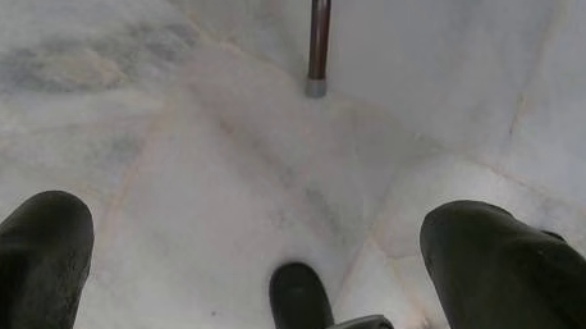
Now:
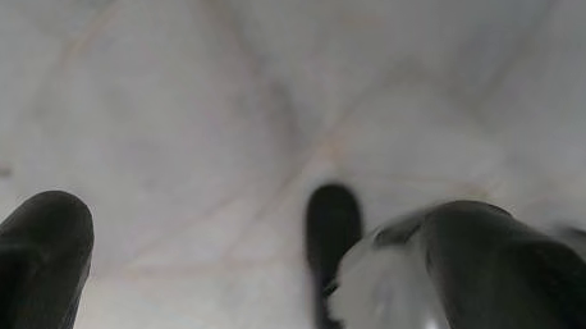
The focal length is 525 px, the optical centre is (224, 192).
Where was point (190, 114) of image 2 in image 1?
[235, 238]
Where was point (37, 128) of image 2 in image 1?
[94, 286]
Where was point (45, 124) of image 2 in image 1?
[101, 281]
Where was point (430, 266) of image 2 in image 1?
on the gripper
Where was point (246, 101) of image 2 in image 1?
[285, 214]
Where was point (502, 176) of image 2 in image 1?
[541, 222]
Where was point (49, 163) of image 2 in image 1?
[112, 316]
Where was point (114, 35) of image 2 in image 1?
[147, 182]
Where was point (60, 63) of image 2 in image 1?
[103, 220]
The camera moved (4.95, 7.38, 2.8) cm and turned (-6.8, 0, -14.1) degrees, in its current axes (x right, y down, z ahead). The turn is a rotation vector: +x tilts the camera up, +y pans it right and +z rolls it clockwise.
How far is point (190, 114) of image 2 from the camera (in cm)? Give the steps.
In image 1: (235, 238)
Lens distortion: small
Without the rotation = (235, 238) rotated by (6.8, 0, 14.1) degrees = (231, 177)
Parallax in y = 177 − 114 = 63 px
Pixels from centre = 177 − 192 = -15 px
Depth = (focal length × move down − pixels from centre × move ahead) / parallax = (525 × 7.38 − (-15) × 2.8) / 63 = (3874.5 − (-42)) / 63 = 3916.5 / 63 = 62.2 cm
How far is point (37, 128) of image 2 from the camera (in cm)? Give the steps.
In image 1: (94, 286)
Lens distortion: small
Without the rotation = (94, 286) rotated by (6.8, 0, 14.1) degrees = (84, 189)
Parallax in y = 189 − 128 = 61 px
Pixels from centre = 189 − 192 = -3 px
Depth = (focal length × move down − pixels from centre × move ahead) / parallax = (525 × 7.38 − (-3) × 2.8) / 61 = (3874.5 − (-8.4)) / 61 = 3882.9 / 61 = 63.7 cm
